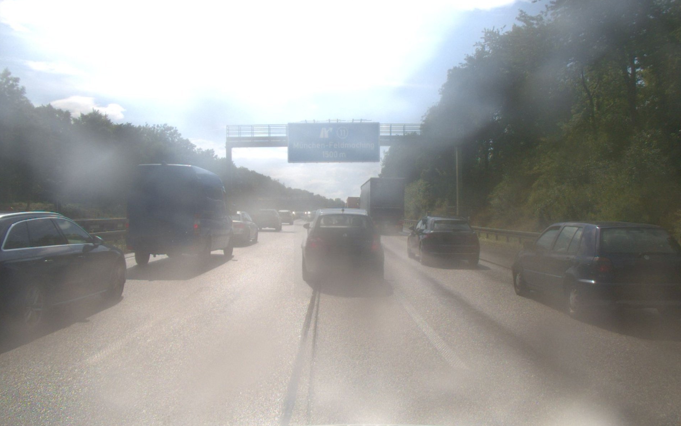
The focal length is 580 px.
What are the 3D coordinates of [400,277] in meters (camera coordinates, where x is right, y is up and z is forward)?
(1.41, -1.45, 13.67)

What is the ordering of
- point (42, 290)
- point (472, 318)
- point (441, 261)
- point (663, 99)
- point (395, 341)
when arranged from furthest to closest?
point (663, 99), point (441, 261), point (472, 318), point (42, 290), point (395, 341)

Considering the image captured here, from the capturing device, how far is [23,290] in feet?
22.2

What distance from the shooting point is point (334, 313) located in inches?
348

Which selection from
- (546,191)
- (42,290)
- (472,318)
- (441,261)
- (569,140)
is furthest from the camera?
(569,140)

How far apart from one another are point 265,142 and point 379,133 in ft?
32.6

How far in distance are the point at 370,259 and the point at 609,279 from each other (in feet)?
15.9

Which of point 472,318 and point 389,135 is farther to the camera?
point 389,135

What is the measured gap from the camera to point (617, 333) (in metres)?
7.47

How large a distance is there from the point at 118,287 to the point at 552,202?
2755 cm

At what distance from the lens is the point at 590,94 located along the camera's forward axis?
37078mm

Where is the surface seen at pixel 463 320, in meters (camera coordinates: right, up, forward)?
(1.76, -1.46, 8.27)

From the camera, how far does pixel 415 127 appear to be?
50671 mm

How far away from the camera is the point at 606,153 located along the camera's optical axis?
1283 inches

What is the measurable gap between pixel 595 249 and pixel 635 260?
0.56 metres

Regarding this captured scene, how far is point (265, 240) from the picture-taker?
96.9ft

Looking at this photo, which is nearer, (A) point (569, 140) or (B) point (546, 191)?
(B) point (546, 191)

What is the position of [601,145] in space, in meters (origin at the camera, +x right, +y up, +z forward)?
(14.91, 3.69, 32.83)

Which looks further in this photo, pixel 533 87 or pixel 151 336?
pixel 533 87

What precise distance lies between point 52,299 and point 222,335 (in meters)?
2.14

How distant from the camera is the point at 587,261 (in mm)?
8246

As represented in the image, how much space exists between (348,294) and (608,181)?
23149 millimetres

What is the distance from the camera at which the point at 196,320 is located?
26.3 ft
